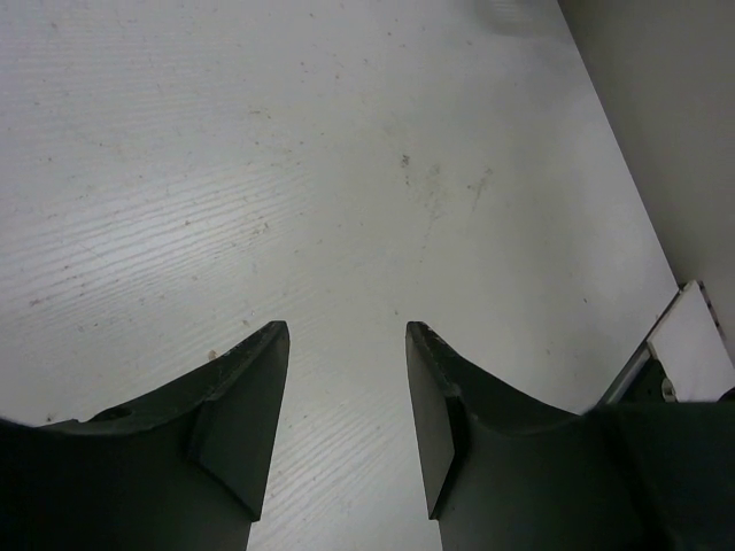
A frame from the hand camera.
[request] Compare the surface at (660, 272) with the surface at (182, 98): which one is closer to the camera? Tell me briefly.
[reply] The surface at (182, 98) is nearer the lens.
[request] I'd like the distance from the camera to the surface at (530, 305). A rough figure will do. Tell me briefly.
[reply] The surface at (530, 305) sits about 39 cm away.
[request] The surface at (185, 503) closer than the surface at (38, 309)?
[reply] yes
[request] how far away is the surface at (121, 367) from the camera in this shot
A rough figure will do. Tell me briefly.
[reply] Approximately 20 cm.
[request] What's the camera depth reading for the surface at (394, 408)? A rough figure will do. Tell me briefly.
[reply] I'd estimate 28 cm.
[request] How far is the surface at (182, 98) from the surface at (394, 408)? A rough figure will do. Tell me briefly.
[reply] Roughly 22 cm.
